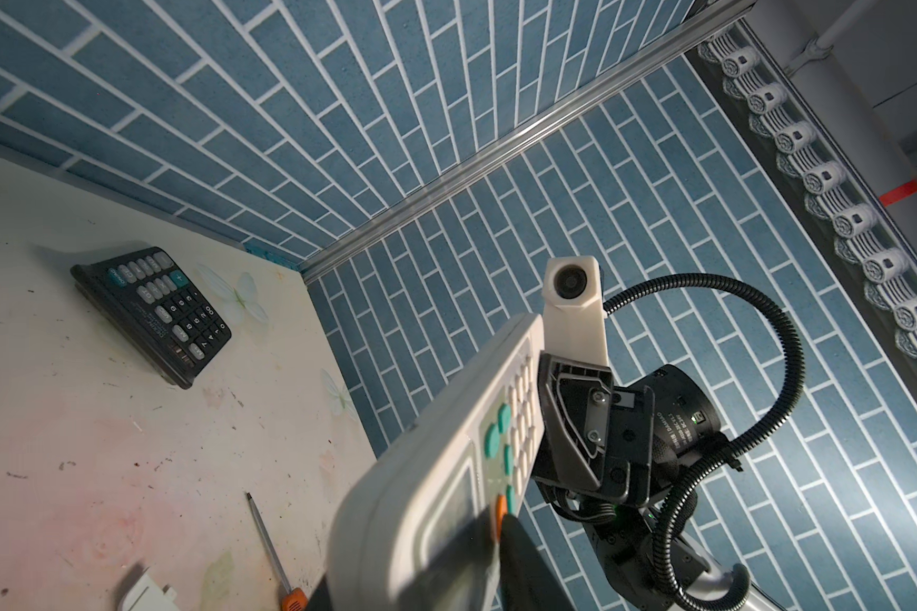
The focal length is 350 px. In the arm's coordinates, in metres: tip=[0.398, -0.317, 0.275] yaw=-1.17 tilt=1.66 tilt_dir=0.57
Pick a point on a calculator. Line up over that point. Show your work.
Calculator: at (139, 289)
Where the gripper would land: (430, 532)
Error right in the picture ≈ -0.146 m
Error up in the picture ≈ 0.254 m
Picture right, in the arm's axes = (cos(yaw), sin(yaw)) = (cos(-1.17), sin(-1.17)) = (0.390, -0.921)
Picture up, in the arm's axes = (-sin(yaw), cos(yaw)) = (0.921, 0.390)
Move = error right * picture right + error up * picture up = -0.146 * (0.390, -0.921) + 0.254 * (0.921, 0.390) = (0.177, 0.234) m
Target = tip + move = (0.398, -0.317) + (0.177, 0.234) = (0.575, -0.083) m
Distance to move = sqrt(0.177^2 + 0.234^2) = 0.293 m
Lined up already (within 0.02 m)? 0.293 >= 0.02, so no
